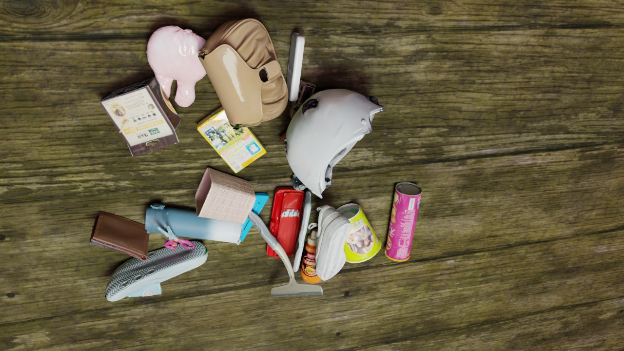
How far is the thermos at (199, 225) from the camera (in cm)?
103.8
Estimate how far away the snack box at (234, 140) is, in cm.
98.0
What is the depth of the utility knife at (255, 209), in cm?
109.9
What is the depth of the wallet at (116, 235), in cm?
98.6
